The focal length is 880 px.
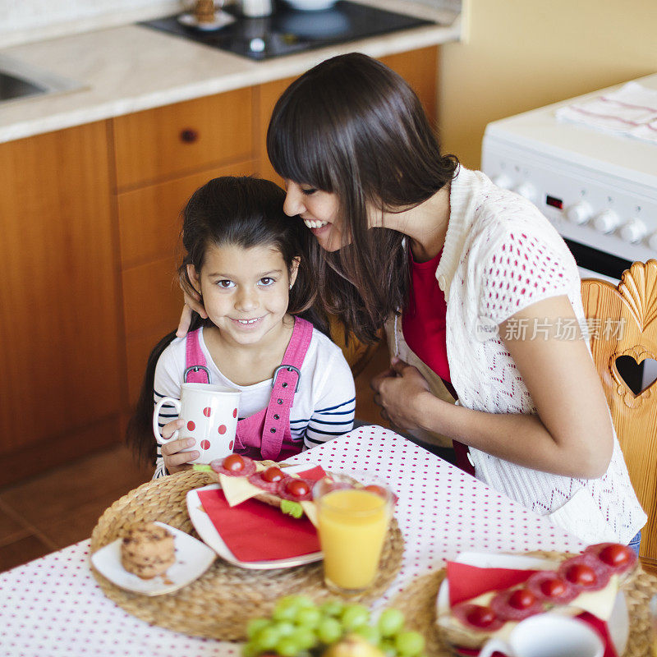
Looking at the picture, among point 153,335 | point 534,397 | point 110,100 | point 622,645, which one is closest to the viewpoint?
point 622,645

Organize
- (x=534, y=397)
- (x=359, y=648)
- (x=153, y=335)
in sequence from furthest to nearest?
1. (x=153, y=335)
2. (x=534, y=397)
3. (x=359, y=648)

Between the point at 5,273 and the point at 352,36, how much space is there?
1138mm

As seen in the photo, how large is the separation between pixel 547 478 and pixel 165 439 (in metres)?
0.57

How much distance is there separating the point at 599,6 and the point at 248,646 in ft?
6.41

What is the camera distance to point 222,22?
2553 millimetres

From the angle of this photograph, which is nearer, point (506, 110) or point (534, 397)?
point (534, 397)

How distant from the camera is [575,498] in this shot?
1299mm

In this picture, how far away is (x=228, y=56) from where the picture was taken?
7.55ft

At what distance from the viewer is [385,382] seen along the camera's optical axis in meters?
1.47

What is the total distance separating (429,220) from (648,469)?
20.8 inches

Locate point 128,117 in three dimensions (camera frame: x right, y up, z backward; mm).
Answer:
(-470, 495, -2068)

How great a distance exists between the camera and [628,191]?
174 centimetres

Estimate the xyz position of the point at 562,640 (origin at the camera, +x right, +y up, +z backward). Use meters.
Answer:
(0.22, -0.29, -0.81)

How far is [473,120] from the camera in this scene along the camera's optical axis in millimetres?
2652

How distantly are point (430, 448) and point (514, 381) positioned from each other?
1.10 feet

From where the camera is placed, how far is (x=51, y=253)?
82.1 inches

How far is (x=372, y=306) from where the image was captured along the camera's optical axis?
1.46m

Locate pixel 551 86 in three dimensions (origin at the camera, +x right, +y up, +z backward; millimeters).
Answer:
(608, 660, -2402)

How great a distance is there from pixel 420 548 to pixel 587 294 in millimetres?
551

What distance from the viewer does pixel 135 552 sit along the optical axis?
0.93m

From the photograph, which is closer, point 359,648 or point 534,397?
point 359,648

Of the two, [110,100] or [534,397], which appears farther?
[110,100]
